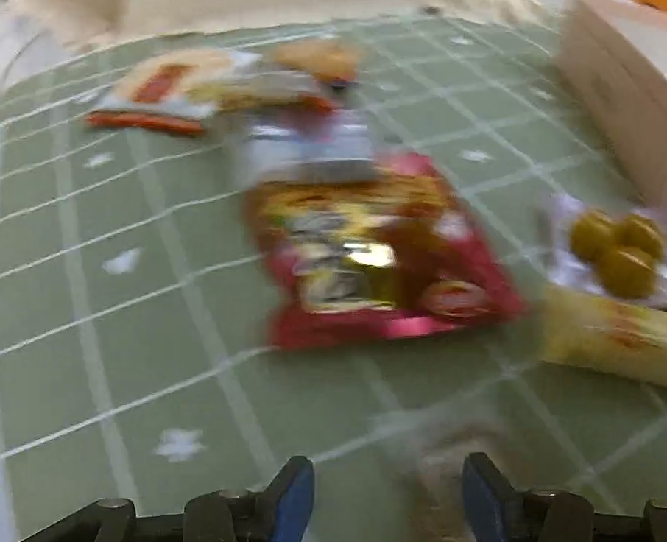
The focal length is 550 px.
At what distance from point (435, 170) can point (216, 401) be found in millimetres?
165

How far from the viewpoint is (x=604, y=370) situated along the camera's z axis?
185mm

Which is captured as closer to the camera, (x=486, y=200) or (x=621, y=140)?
(x=486, y=200)

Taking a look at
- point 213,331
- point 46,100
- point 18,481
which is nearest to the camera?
point 18,481

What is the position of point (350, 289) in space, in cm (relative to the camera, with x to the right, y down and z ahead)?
(0.6, 0.7, 19.9)

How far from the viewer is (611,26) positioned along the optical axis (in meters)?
0.30

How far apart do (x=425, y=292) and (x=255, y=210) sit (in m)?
0.10

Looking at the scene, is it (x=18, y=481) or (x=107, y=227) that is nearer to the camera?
(x=18, y=481)

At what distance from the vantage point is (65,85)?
1.242ft

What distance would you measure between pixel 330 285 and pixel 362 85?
0.652 feet

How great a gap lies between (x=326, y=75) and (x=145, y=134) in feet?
0.37

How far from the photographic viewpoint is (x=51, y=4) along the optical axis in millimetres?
557

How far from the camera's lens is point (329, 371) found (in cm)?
19.4

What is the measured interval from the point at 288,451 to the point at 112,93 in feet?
0.87

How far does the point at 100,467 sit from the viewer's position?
0.17 metres

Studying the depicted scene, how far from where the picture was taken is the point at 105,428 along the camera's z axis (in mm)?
177

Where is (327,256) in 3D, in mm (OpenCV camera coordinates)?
(-2, -6, 212)

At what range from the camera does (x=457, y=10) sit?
0.46 metres

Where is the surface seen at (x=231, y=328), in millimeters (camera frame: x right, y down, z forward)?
(-39, 21, 208)

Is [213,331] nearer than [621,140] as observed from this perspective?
Yes

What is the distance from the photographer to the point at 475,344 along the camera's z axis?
202 millimetres

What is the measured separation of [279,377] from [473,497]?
0.312ft

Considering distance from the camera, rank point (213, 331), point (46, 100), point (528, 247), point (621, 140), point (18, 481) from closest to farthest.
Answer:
point (18, 481) < point (213, 331) < point (528, 247) < point (621, 140) < point (46, 100)
